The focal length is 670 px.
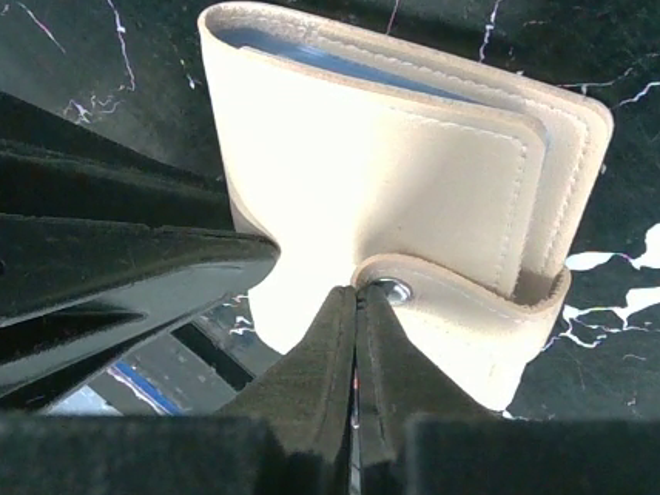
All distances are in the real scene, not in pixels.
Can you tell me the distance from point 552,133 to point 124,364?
267 millimetres

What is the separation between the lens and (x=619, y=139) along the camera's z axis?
11.6 cm

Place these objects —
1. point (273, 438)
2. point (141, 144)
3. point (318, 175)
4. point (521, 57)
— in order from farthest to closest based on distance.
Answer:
1. point (141, 144)
2. point (318, 175)
3. point (521, 57)
4. point (273, 438)

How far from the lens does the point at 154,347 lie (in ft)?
0.994

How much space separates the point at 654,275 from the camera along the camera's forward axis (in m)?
0.133

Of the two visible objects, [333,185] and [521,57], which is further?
[333,185]

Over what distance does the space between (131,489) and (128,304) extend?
124 mm

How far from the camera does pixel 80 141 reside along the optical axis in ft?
0.512

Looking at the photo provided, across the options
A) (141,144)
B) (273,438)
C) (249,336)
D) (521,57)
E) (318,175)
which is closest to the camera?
(273,438)

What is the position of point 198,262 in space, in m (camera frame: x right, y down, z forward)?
(-0.029, 0.003, 0.152)

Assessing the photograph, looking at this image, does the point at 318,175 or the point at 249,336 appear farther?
the point at 249,336

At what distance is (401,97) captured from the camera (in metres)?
0.120

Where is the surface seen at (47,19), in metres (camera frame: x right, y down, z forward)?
(-0.074, -0.059, 0.174)

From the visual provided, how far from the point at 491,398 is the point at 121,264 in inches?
3.59

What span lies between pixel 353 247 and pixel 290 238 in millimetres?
18

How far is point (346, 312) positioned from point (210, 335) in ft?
0.465

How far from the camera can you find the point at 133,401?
35.7 centimetres

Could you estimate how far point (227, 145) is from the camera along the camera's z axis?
151 mm

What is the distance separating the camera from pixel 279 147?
0.143 meters

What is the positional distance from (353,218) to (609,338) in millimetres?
66

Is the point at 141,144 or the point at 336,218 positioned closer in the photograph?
the point at 336,218

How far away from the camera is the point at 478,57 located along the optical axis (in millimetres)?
119

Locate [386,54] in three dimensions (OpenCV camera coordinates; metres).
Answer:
(0.010, -0.036, 0.122)
